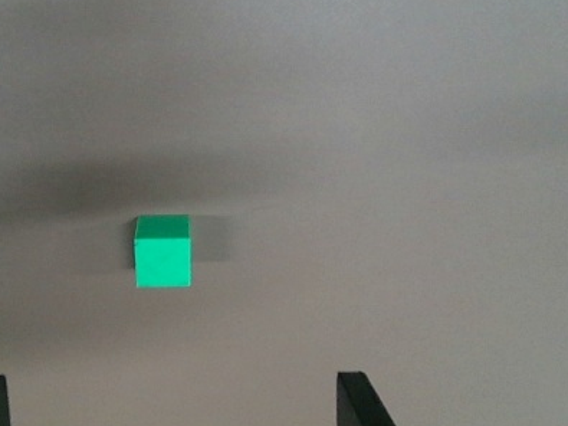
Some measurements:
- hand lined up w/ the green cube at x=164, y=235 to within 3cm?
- Yep.
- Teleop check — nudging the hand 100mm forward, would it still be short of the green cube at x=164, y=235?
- Yep.
